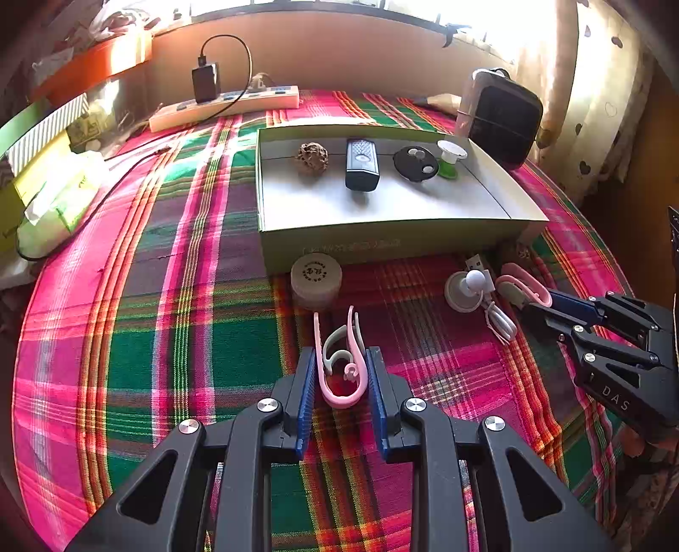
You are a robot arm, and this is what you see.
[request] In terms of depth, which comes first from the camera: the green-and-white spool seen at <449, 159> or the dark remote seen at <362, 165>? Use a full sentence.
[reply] The nearer to the camera, of the green-and-white spool seen at <449, 159> and the dark remote seen at <362, 165>, is the dark remote.
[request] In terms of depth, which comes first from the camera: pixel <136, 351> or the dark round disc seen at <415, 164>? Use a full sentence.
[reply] The nearer to the camera, of pixel <136, 351> and the dark round disc seen at <415, 164>, is pixel <136, 351>.
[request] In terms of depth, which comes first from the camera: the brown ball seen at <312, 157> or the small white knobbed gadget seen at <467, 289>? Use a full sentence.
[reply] The nearer to the camera, of the brown ball seen at <312, 157> and the small white knobbed gadget seen at <467, 289>, is the small white knobbed gadget.
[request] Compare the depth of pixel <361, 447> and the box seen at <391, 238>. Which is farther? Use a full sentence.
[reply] Seen from the camera, of pixel <361, 447> and the box seen at <391, 238> the further one is the box seen at <391, 238>.
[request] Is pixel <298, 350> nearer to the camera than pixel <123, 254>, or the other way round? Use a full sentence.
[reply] Between pixel <123, 254> and pixel <298, 350>, the one closer to the camera is pixel <298, 350>.
